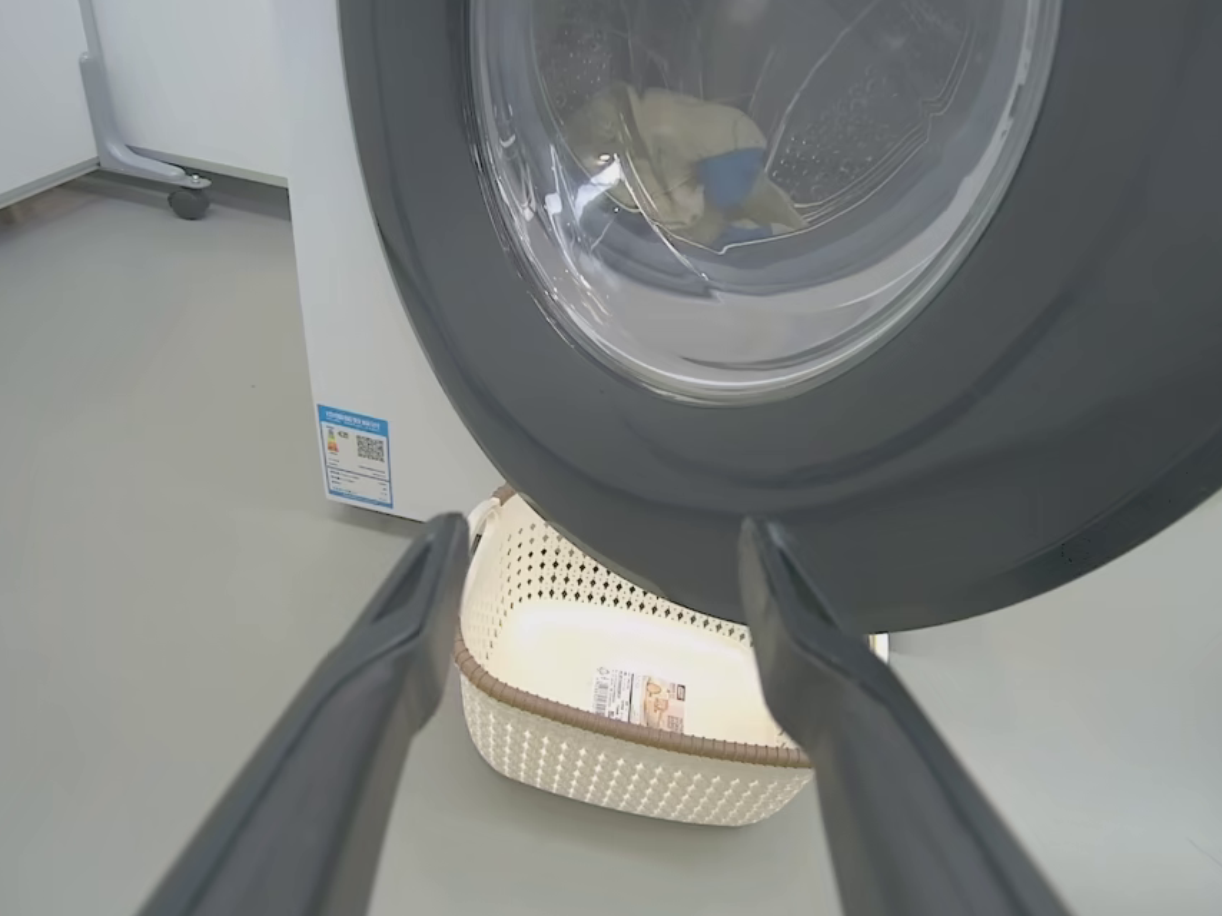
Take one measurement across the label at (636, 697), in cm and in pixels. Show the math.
Real span: about 7.5 cm
Edge pixels: (594, 688), (684, 709)
Apparent span = sqrt((684 - 594)^2 + (709 - 688)^2) = 92 px
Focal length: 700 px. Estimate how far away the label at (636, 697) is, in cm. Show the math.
Depth = focal length * real span / apparent span = 700 * 7.5 / 92 = 57.1 cm
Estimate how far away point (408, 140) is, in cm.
42.5
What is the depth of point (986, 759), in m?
0.583
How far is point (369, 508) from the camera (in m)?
0.677
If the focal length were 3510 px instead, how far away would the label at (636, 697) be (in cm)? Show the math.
Depth = focal length * real span / apparent span = 3510 * 7.5 / 92 = 286.1 cm
